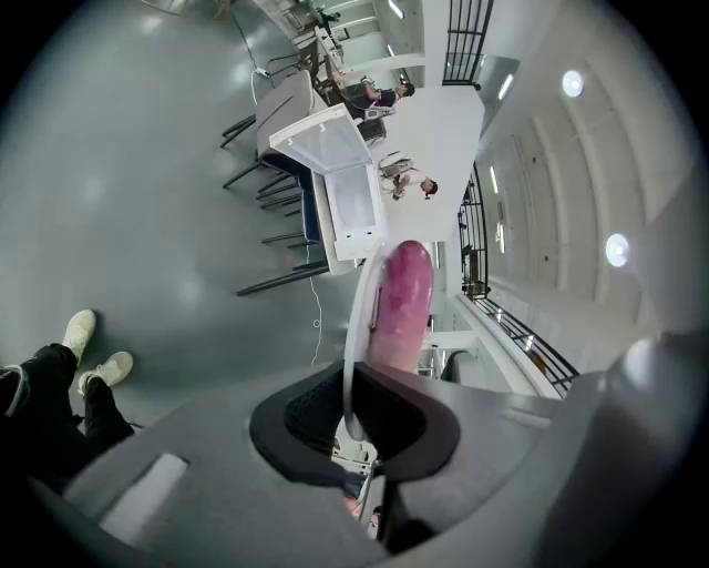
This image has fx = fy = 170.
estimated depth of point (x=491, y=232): 4.96m
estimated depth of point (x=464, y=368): 0.13m
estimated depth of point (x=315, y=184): 0.69m
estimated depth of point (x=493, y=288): 4.71m
